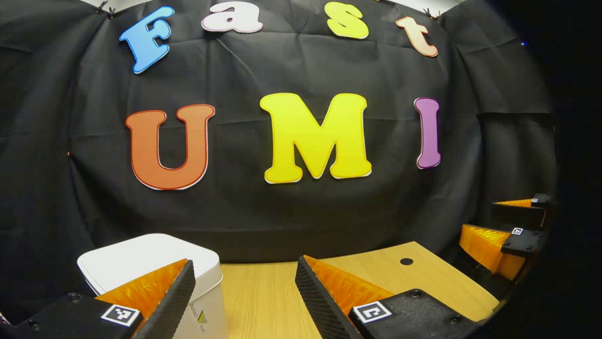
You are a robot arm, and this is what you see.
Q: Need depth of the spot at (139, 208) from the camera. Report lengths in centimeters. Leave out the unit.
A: 54.3
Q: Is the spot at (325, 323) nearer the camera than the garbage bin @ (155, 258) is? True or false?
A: true
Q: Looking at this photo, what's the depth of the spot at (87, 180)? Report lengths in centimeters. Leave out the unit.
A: 48.9
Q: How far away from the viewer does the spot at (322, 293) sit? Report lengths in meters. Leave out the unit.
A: 0.095
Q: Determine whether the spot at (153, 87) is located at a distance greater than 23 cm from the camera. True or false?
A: true
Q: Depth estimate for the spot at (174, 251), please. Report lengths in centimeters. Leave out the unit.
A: 27.4
